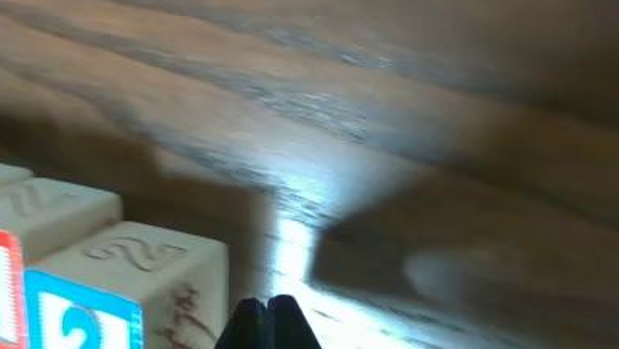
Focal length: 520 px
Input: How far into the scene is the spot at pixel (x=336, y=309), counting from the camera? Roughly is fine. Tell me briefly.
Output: I'd estimate 4 inches.
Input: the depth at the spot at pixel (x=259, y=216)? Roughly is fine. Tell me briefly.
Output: The spot at pixel (x=259, y=216) sits about 4 inches away.
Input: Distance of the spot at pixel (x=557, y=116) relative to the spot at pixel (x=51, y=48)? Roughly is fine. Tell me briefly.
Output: Close to 4 inches.
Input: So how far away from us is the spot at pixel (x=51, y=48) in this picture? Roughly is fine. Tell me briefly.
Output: It's 5 inches away.
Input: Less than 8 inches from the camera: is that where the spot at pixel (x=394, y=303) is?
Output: Yes
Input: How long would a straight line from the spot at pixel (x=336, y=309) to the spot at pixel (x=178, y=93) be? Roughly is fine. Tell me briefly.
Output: I'd say 2 inches.
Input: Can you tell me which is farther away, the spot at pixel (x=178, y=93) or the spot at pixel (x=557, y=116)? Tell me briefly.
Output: The spot at pixel (x=178, y=93) is more distant.
